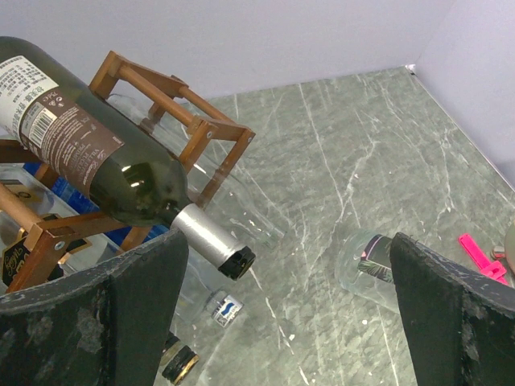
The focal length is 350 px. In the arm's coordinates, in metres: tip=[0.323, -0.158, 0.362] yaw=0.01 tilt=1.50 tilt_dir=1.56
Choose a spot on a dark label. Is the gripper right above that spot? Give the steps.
Dark label: pixel (64, 136)
Spot straight below the gripper: (219, 365)
Error right in the image ~ -0.154 m
Error up in the image ~ 0.115 m
Image right, in the arm's axes = (cos(yaw), sin(yaw)) = (cos(0.01), sin(0.01)) = (1.000, 0.010)
Image up, in the arm's axes = (-sin(yaw), cos(yaw)) = (-0.010, 1.000)
Move = error right * image right + error up * image up = -0.154 * (1.000, 0.010) + 0.115 * (-0.010, 1.000) = (-0.155, 0.113) m
Goal = tip + move = (0.323, -0.158) + (-0.155, 0.113) = (0.168, -0.045) m
Length of the move = sqrt((-0.155)**2 + 0.113**2) = 0.192 m
Lined up (within 0.02 m)? 0.192 >= 0.02, so no
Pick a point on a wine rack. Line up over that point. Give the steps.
Wine rack: pixel (52, 233)
Spot straight below the gripper: (219, 365)
Error right in the image ~ -0.140 m
Error up in the image ~ 0.042 m
Image right, in the arm's axes = (cos(yaw), sin(yaw)) = (cos(0.01), sin(0.01)) = (1.000, 0.010)
Image up, in the arm's axes = (-sin(yaw), cos(yaw)) = (-0.010, 1.000)
Move = error right * image right + error up * image up = -0.140 * (1.000, 0.010) + 0.042 * (-0.010, 1.000) = (-0.140, 0.041) m
Goal = tip + move = (0.323, -0.158) + (-0.140, 0.041) = (0.183, -0.117) m
Length of the move = sqrt((-0.140)**2 + 0.041**2) = 0.146 m
Lined up before the move (within 0.02 m)? 0.146 >= 0.02, so no
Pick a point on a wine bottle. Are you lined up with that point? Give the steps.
Wine bottle: pixel (116, 165)
Spot straight below the gripper: (219, 365)
Error right in the image ~ -0.112 m
Error up in the image ~ 0.096 m
Image right, in the arm's axes = (cos(yaw), sin(yaw)) = (cos(0.01), sin(0.01)) = (1.000, 0.010)
Image up, in the arm's axes = (-sin(yaw), cos(yaw)) = (-0.010, 1.000)
Move = error right * image right + error up * image up = -0.112 * (1.000, 0.010) + 0.096 * (-0.010, 1.000) = (-0.113, 0.095) m
Goal = tip + move = (0.323, -0.158) + (-0.113, 0.095) = (0.210, -0.063) m
Length of the move = sqrt((-0.113)**2 + 0.095**2) = 0.148 m
Lined up (within 0.02 m)? 0.148 >= 0.02, so no
